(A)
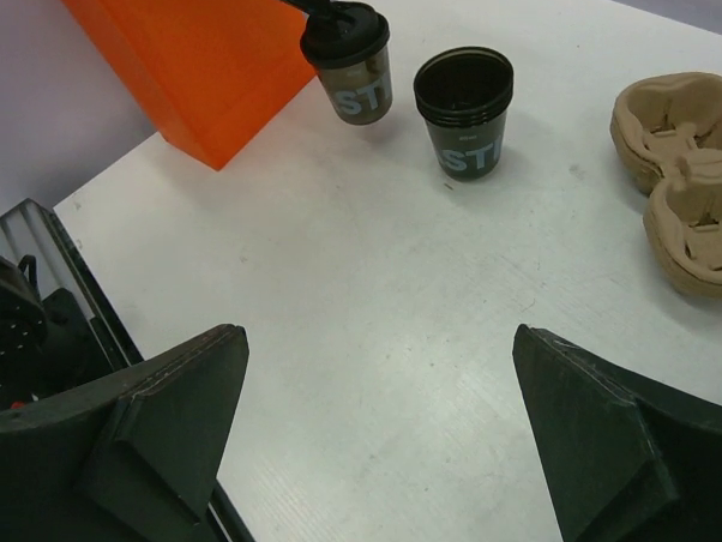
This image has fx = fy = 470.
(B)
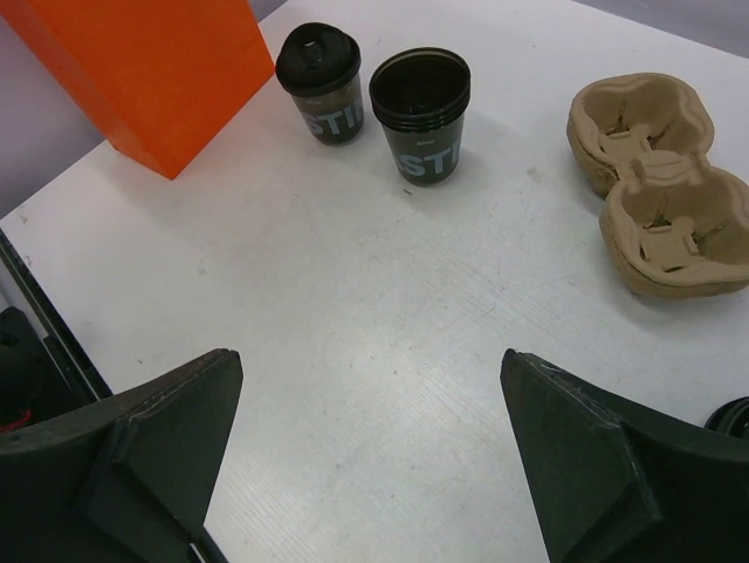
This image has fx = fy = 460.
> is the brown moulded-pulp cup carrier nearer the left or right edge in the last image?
right
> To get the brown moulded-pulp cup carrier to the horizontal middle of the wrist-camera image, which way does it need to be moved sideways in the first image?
left
